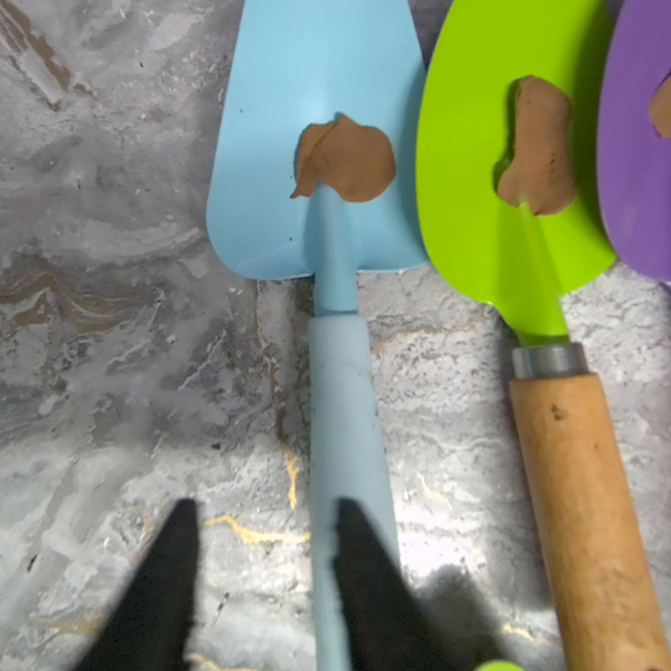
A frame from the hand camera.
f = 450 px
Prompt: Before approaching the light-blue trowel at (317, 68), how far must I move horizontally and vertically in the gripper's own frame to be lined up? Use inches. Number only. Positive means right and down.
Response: 0.5, -3.1

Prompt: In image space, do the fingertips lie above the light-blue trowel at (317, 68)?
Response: no

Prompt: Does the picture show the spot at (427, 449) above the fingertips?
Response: yes

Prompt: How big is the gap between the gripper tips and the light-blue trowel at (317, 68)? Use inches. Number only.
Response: 4.5

